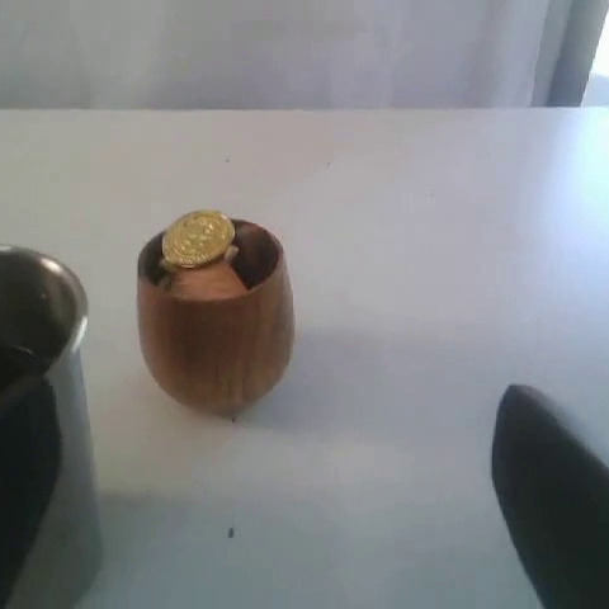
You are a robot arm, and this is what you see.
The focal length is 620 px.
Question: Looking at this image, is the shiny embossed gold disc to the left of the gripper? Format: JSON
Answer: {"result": true}

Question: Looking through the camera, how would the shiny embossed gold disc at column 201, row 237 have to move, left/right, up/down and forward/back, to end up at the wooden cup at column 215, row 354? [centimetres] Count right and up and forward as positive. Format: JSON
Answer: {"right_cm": 0.9, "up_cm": -5.1, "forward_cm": -2.8}

